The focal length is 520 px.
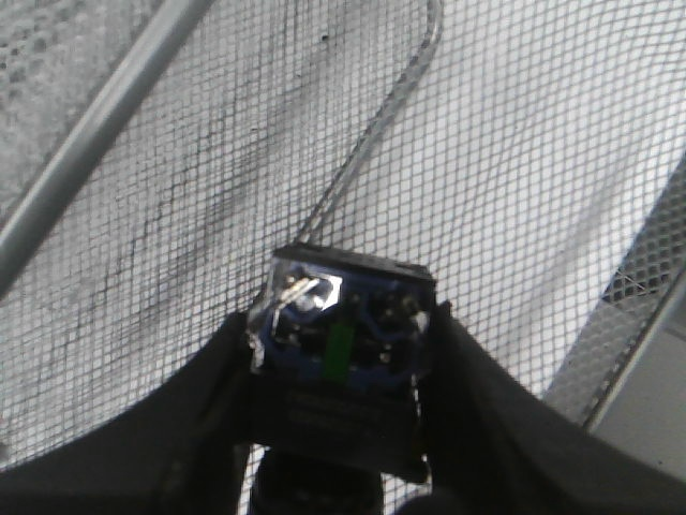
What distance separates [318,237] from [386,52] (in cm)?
9.2

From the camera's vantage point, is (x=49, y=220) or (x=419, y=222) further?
(x=419, y=222)

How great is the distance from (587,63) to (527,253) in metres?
0.094

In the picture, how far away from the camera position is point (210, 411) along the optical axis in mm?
82

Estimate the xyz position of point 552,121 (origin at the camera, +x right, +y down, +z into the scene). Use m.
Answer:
(0.097, -0.052, 0.247)

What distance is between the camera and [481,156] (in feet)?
0.804

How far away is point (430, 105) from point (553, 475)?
0.665 ft

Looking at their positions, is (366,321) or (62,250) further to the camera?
(62,250)

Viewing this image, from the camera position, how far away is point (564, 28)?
0.250 metres

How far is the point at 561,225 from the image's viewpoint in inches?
9.64

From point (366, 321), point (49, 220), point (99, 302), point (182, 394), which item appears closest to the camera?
point (182, 394)

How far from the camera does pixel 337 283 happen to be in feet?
0.354

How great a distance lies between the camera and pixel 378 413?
107 millimetres

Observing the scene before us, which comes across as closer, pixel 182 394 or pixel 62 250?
pixel 182 394

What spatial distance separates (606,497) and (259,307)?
0.072m

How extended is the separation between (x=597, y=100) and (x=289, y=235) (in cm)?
15.7

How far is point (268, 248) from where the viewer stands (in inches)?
9.38

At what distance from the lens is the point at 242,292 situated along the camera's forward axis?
9.31 inches

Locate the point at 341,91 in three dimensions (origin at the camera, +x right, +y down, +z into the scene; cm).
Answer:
(-0.1, -6.6, 24.3)

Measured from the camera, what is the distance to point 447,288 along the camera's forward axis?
0.792ft

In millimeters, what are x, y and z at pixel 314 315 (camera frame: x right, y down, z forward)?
(-6, 17, 108)

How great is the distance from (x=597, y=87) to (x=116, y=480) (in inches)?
10.10

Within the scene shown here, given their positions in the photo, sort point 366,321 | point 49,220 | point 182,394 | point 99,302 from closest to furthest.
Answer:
point 182,394 → point 366,321 → point 49,220 → point 99,302
